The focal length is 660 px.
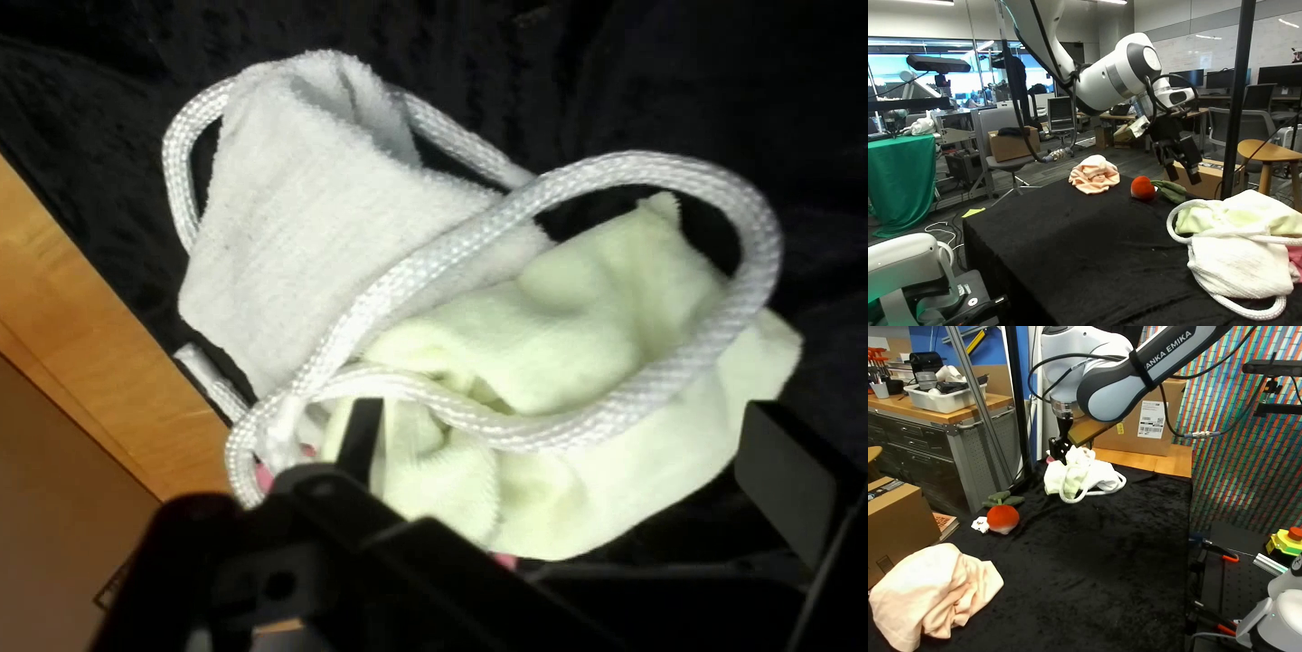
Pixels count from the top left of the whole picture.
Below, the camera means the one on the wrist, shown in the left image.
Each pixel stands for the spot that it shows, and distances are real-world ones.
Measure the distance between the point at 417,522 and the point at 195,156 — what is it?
0.958 ft

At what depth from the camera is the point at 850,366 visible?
290 millimetres

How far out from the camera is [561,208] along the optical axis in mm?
290

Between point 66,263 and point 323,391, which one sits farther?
point 66,263

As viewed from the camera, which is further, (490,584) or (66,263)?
(66,263)

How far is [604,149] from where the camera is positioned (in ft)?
0.898

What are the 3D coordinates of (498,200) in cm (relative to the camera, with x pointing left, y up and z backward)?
(-2.6, 5.0, -26.2)

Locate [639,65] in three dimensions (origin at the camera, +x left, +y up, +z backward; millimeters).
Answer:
(-79, 100, -253)

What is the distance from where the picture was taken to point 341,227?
10.22 inches

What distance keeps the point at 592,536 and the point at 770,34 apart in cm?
19.9

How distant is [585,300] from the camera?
24.7 centimetres

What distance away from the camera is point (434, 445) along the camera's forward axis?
253 mm

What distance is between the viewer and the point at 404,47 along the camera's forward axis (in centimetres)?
27.9

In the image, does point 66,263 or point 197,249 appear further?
point 66,263

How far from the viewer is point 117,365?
0.455m

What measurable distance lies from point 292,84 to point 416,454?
147 millimetres

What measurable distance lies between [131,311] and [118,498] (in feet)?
0.575
